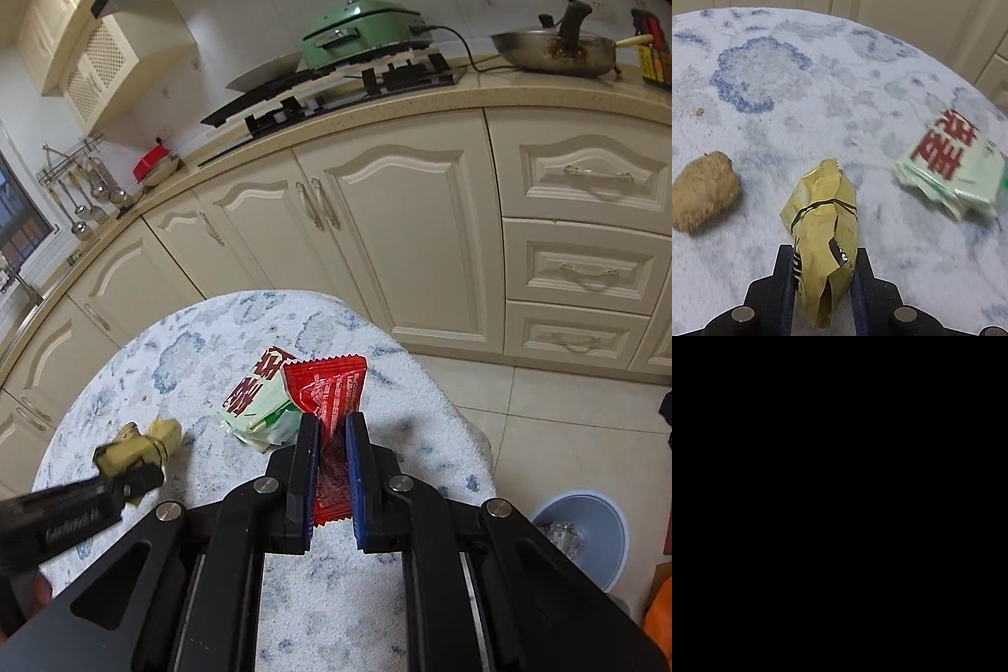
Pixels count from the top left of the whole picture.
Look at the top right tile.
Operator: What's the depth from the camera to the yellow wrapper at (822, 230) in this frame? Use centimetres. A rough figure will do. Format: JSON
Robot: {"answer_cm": 11}
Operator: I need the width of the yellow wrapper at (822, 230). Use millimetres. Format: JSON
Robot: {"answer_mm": 26}
